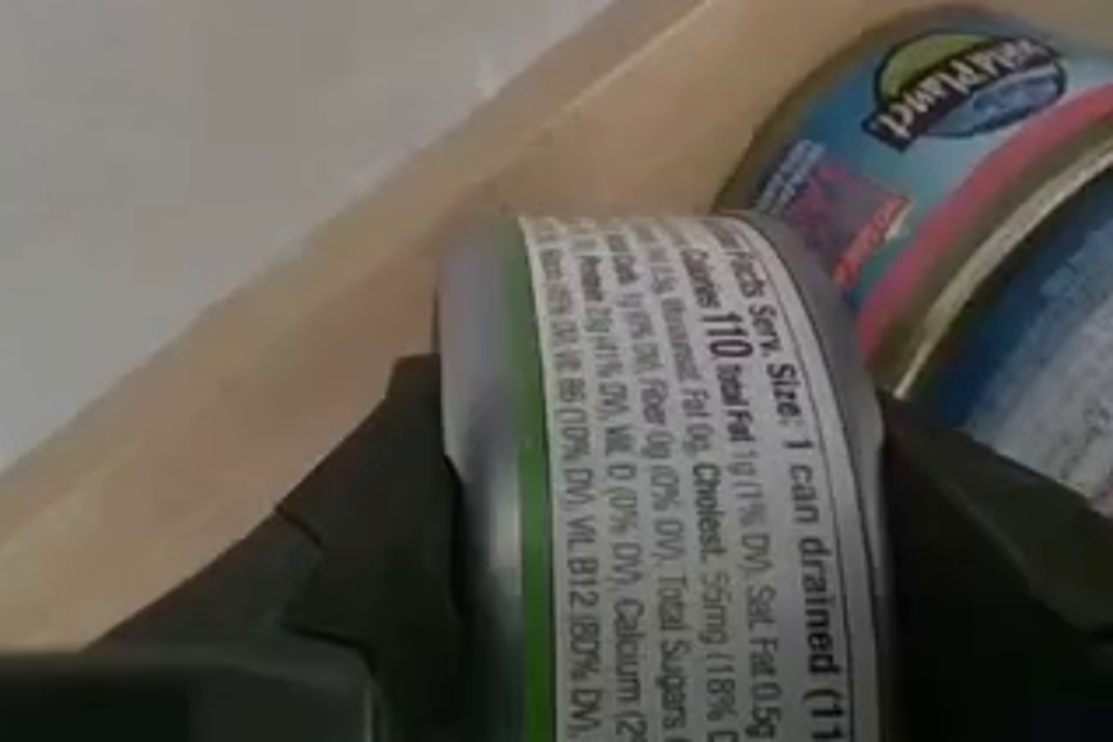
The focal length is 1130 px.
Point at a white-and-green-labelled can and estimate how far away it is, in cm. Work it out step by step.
Pixel: (684, 533)
Edges: (470, 535), (879, 529)
Apparent span = sqrt((879 - 470)**2 + (535 - 529)**2) = 409 px
Real span ~ 3.1 cm
Depth = focal length * real span / apparent span = 1130 * 3.1 / 409 = 8.6 cm
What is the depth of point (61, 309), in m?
0.288
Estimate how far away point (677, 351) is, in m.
0.092
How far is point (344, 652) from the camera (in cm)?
6.1
